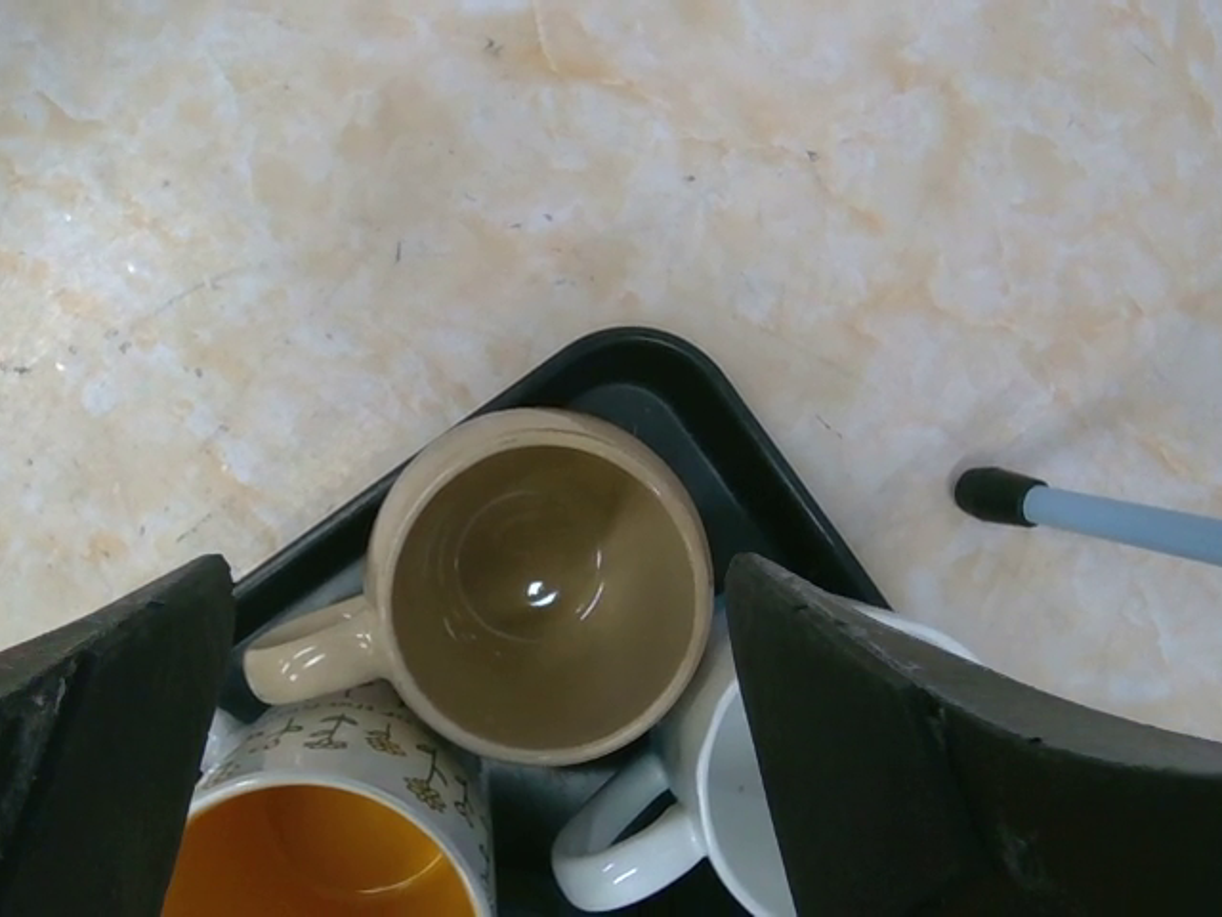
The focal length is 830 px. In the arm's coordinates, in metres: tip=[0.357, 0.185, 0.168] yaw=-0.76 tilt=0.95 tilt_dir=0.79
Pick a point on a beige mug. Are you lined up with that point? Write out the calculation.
Beige mug: pixel (543, 583)
Where the gripper would land if lowered straight down: (470, 554)
Offset right in the image ≈ 0.025 m
Offset up in the image ≈ -0.011 m
Image right, in the arm's axes = (cos(yaw), sin(yaw)) = (cos(-0.76), sin(-0.76)) = (0.725, -0.689)
Image up, in the arm's axes = (-sin(yaw), cos(yaw)) = (0.689, 0.725)
Move = offset right * image right + offset up * image up = 0.025 * (0.725, -0.689) + (-0.011) * (0.689, 0.725) = (0.011, -0.025) m
New position = tip + move = (0.357, 0.185) + (0.011, -0.025) = (0.368, 0.160) m
Length of the move = sqrt(0.011^2 + (-0.025)^2) = 0.027 m
Lined up (within 0.02 m)? 0.027 >= 0.02, so no
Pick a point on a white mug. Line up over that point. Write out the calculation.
White mug: pixel (724, 805)
Where the gripper would land if lowered straight down: (470, 554)
Offset right in the image ≈ 0.066 m
Offset up in the image ≈ -0.062 m
Image right, in the arm's axes = (cos(yaw), sin(yaw)) = (cos(-0.76), sin(-0.76)) = (0.725, -0.689)
Image up, in the arm's axes = (-sin(yaw), cos(yaw)) = (0.689, 0.725)
Move = offset right * image right + offset up * image up = 0.066 * (0.725, -0.689) + (-0.062) * (0.689, 0.725) = (0.005, -0.090) m
New position = tip + move = (0.357, 0.185) + (0.005, -0.090) = (0.362, 0.095) m
Length of the move = sqrt(0.005^2 + (-0.090)^2) = 0.090 m
Lined up to begin with (within 0.02 m)? 0.090 >= 0.02, so no
